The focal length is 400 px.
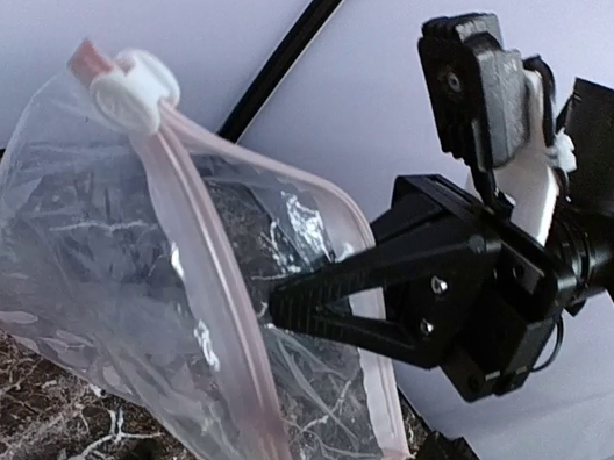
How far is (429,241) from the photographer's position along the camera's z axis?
145 mm

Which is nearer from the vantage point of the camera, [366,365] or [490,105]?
[490,105]

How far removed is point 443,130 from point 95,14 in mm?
446

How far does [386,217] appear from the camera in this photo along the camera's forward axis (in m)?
0.165

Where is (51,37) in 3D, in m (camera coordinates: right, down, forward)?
(-0.296, -0.232, 0.366)

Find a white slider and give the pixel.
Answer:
(136, 83)

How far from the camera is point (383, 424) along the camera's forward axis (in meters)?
0.183

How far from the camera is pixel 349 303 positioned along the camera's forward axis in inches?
6.48

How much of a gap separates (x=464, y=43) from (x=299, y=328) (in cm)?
11.8

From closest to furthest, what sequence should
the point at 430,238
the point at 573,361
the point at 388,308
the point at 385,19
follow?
the point at 430,238 → the point at 388,308 → the point at 573,361 → the point at 385,19

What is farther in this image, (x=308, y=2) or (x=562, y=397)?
(x=308, y=2)

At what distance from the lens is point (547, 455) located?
0.531m

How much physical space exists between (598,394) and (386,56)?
64.0 centimetres

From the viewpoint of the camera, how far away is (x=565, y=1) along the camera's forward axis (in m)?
0.428

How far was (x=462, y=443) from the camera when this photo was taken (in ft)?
1.975

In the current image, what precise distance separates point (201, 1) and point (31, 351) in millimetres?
482

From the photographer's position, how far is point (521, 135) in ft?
0.417

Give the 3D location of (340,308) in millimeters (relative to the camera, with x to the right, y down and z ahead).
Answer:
(14, 32, 161)
